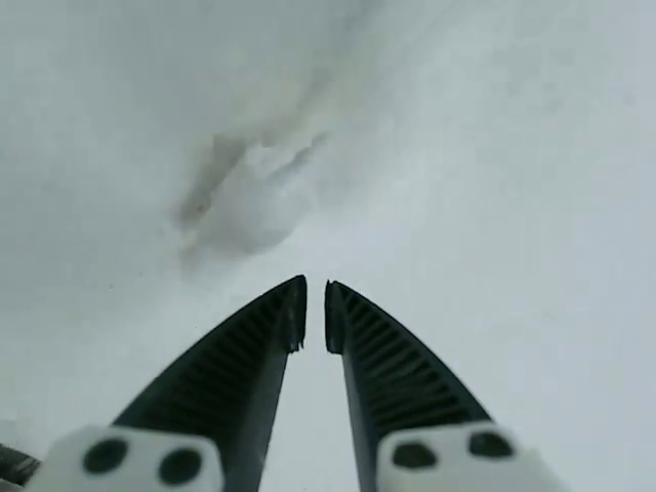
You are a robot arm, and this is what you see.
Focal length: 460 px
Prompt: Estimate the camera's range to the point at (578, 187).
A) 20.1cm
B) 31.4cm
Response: A

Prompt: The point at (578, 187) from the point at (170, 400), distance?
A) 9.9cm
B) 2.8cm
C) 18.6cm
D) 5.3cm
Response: C

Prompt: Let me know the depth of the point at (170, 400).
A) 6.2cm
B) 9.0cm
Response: B

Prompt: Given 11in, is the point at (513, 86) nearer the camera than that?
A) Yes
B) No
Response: A

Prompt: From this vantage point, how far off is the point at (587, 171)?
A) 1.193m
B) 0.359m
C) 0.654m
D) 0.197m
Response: D

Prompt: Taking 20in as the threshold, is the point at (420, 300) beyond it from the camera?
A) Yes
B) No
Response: B

